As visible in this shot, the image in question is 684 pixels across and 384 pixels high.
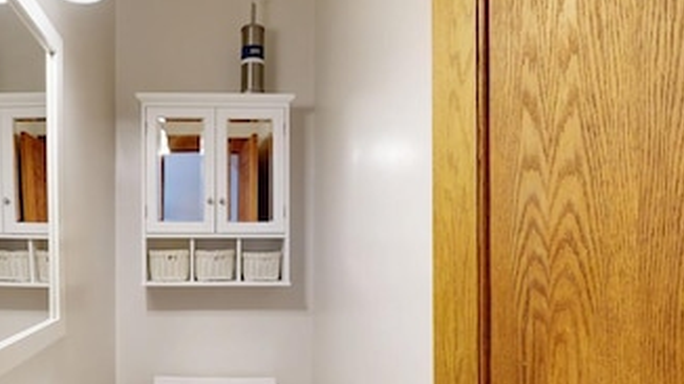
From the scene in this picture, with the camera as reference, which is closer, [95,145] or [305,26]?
[95,145]

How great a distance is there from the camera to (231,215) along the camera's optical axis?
2.06 metres

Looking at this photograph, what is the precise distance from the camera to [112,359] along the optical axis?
1.92 metres

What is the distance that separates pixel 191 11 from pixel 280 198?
92 centimetres

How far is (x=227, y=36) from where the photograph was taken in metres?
2.30

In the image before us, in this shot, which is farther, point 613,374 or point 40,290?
point 40,290

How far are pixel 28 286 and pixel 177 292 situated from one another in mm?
1090

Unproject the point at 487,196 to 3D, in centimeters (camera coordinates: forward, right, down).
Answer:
(69, 16, 1)

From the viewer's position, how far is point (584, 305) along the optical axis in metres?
0.55

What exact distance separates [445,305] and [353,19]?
1.23 meters

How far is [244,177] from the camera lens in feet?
6.86

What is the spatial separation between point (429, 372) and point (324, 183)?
1.12m

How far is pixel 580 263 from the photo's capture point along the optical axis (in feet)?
1.83

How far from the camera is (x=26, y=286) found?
1022 mm

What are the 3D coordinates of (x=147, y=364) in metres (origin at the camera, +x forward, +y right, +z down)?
(2.02, -0.84, 0.74)

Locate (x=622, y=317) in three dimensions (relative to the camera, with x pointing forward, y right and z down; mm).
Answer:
(510, 231, 114)

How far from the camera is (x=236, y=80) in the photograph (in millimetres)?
2292

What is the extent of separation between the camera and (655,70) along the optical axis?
1.66ft

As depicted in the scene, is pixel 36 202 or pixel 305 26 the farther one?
pixel 305 26

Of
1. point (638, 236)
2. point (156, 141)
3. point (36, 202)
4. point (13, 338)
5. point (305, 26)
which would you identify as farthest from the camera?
point (305, 26)

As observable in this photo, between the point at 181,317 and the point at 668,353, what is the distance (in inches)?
75.8

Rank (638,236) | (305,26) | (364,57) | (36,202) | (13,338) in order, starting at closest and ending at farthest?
(638,236) → (13,338) → (36,202) → (364,57) → (305,26)

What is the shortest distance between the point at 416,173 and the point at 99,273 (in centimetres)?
127
